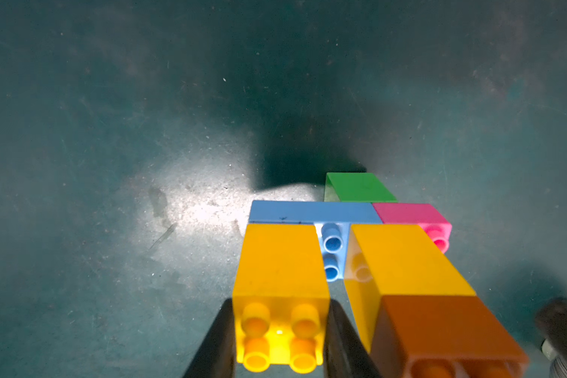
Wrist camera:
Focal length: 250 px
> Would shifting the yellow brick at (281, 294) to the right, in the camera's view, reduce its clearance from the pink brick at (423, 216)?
yes
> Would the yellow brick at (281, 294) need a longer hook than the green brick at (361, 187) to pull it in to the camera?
no
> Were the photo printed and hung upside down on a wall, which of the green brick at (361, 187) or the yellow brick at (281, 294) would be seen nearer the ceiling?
the yellow brick
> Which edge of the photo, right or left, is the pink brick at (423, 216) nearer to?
right
